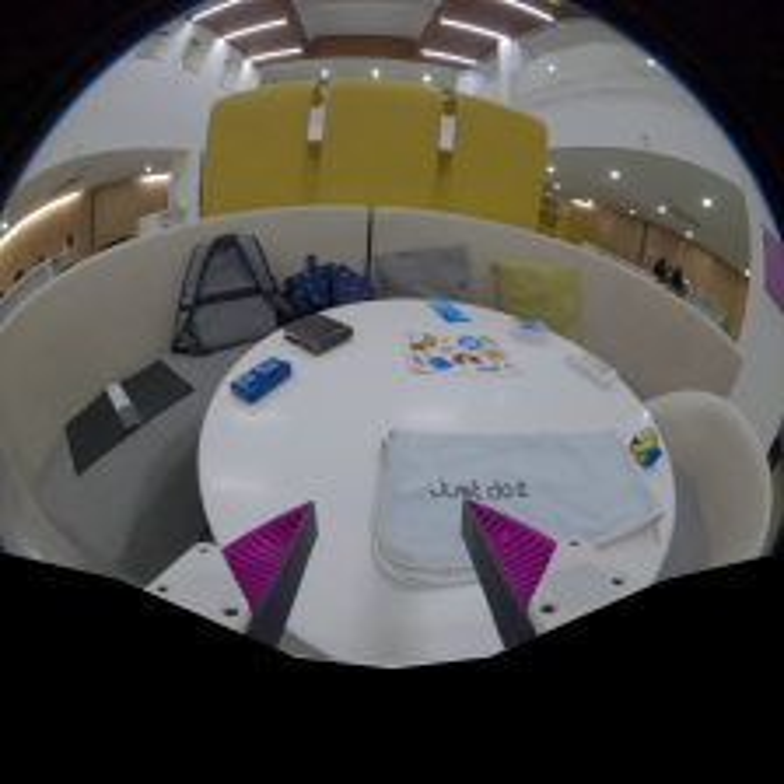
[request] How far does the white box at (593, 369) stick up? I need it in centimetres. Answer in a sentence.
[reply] It's 2.2 centimeters tall.
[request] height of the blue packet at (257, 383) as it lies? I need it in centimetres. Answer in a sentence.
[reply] Its top is 2.3 centimeters up.
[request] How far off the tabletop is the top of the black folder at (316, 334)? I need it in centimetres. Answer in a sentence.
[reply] It reaches 2.6 centimeters.
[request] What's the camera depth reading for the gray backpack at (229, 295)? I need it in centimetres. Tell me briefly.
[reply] Around 98.2 centimeters.
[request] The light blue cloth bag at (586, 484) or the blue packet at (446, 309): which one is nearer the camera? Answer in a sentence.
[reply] The light blue cloth bag sits closer.
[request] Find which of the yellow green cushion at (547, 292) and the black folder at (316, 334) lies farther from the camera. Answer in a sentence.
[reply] The yellow green cushion lies farther out.
